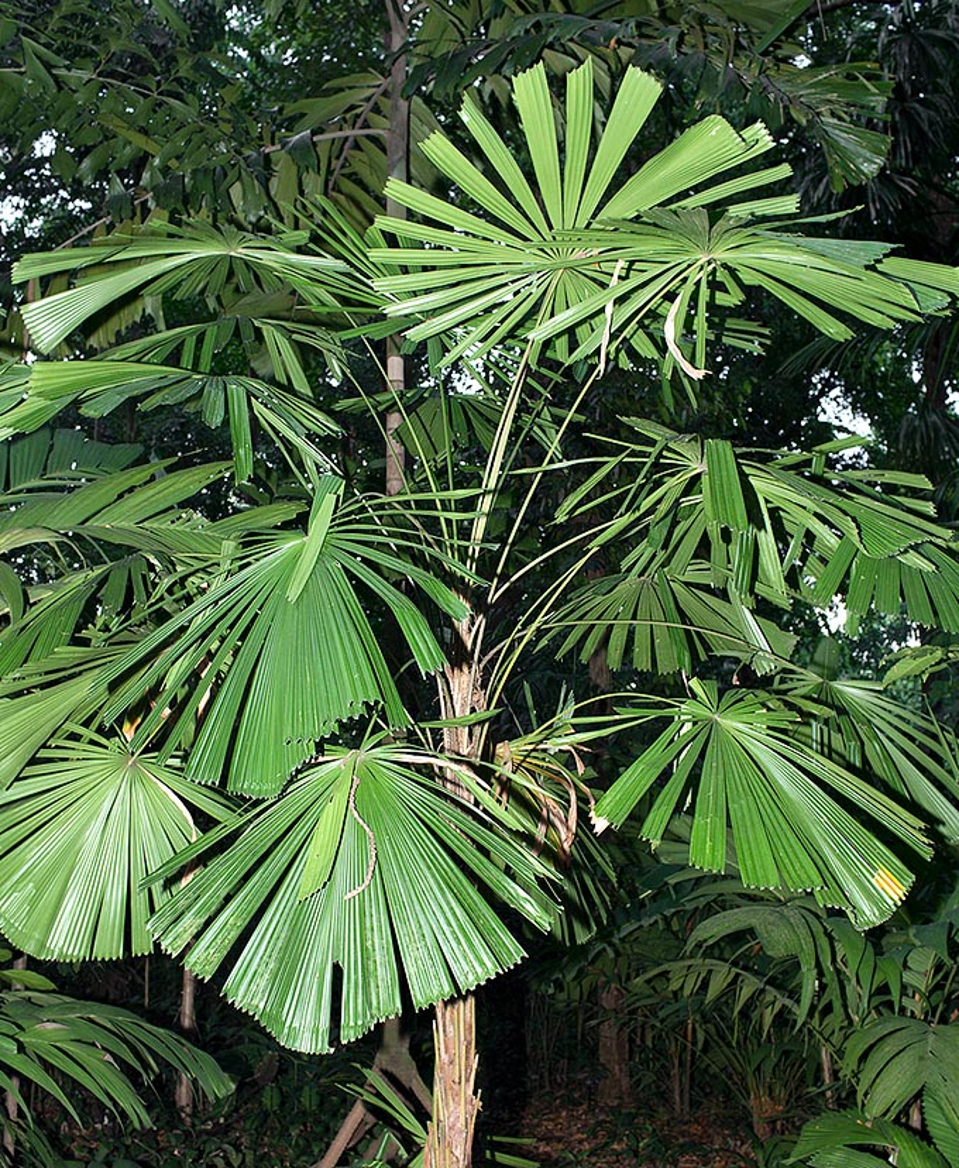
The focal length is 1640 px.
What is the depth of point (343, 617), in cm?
347.5
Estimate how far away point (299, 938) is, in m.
3.44
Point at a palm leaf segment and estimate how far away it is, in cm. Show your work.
Position in the image: (354, 896)
Edges: (162, 944), (532, 856)
Apparent size = sqrt((532 - 162)^2 + (944 - 856)^2) = 380 px
Real size ≈ 80.0 cm
Distance from the camera = focal length * real size / apparent size = 1640 * 80.0 / 380 = 345.3 cm
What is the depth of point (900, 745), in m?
4.23
